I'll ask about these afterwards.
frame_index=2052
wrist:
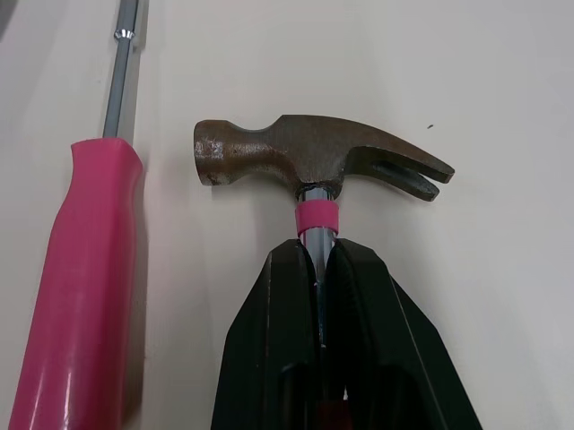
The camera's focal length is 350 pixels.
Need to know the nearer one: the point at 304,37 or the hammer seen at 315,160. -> hammer seen at 315,160
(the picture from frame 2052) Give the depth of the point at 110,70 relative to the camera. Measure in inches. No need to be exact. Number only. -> 6
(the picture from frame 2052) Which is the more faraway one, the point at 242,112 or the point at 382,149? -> point at 242,112
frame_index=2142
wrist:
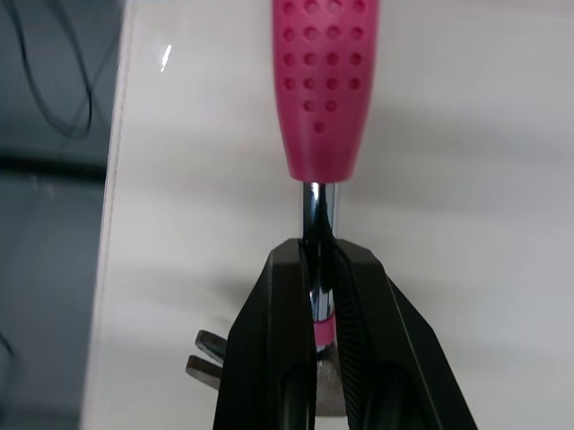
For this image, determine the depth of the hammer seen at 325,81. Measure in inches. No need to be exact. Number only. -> 3
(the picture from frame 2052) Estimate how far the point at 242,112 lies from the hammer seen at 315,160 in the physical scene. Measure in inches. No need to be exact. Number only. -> 2
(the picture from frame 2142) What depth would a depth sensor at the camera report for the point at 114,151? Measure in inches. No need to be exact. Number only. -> 5
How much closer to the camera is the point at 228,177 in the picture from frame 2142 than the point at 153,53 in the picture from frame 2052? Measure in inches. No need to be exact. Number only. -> 1
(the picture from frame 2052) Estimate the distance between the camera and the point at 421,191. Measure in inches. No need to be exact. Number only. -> 4
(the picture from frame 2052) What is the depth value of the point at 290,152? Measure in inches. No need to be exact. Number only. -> 4
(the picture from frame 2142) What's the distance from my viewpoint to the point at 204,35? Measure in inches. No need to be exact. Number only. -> 4
